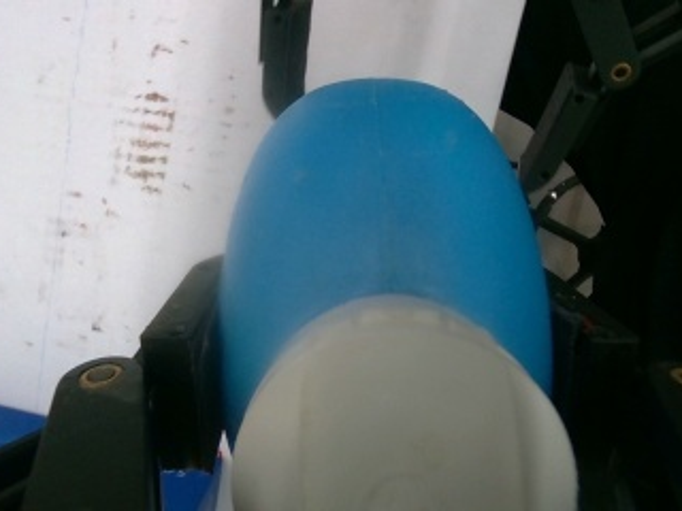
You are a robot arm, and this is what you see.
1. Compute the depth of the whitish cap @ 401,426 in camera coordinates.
About 52 millimetres
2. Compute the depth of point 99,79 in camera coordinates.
About 325 millimetres
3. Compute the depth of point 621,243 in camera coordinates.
About 432 millimetres
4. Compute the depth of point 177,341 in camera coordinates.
About 71 millimetres
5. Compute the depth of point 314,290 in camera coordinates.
About 68 millimetres
